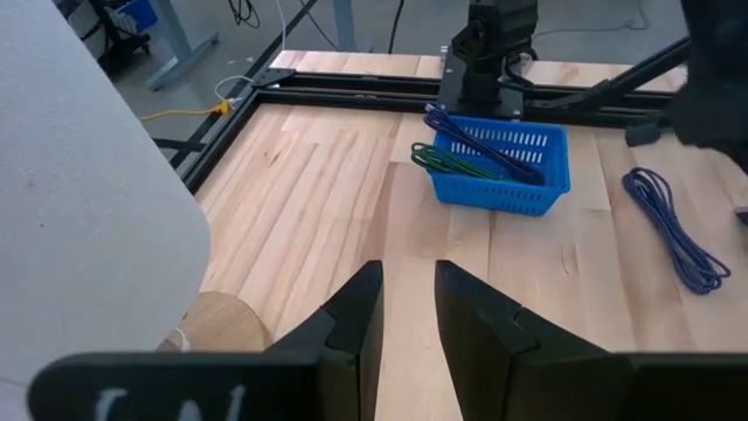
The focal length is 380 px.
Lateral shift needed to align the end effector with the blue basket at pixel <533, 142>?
That's 18.7 centimetres right.
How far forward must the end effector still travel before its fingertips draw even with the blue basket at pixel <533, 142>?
The blue basket at pixel <533, 142> is 38.6 centimetres ahead.
